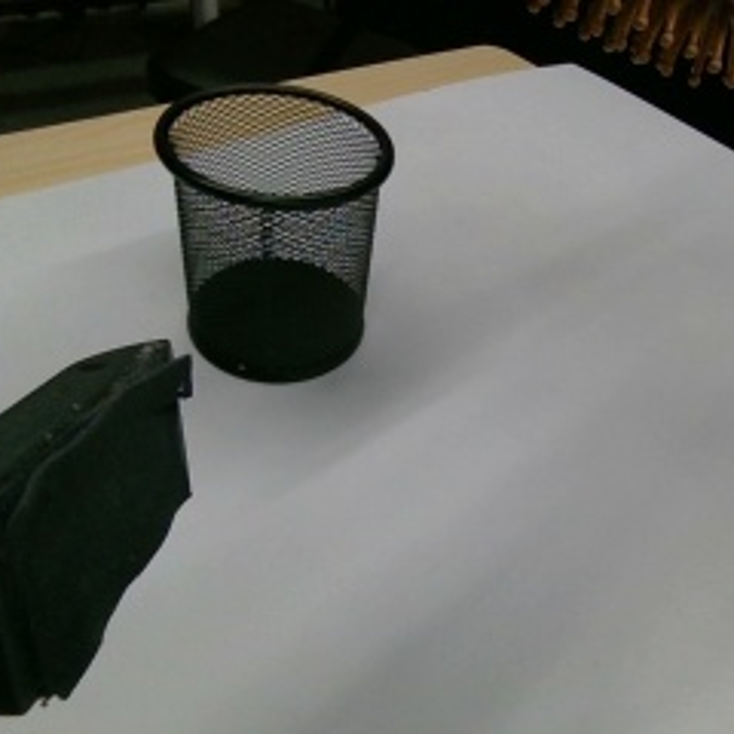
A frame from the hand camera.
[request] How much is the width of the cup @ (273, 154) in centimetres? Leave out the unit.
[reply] 7.3
